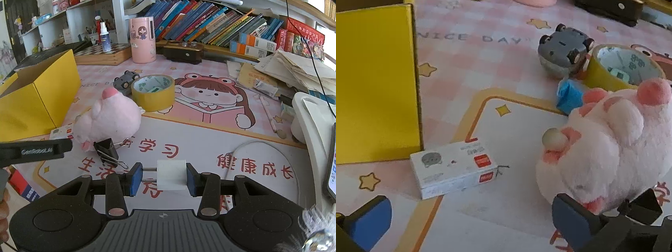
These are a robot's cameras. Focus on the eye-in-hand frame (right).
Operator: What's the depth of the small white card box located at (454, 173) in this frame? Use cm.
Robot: 19.5 cm.
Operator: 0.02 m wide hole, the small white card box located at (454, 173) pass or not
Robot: No.
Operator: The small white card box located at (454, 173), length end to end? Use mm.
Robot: 54 mm.
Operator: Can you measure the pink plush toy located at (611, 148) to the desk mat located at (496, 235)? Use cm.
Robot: 8.9 cm.
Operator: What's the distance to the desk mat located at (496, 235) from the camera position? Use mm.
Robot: 180 mm.
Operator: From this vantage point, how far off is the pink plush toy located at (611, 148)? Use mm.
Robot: 159 mm.
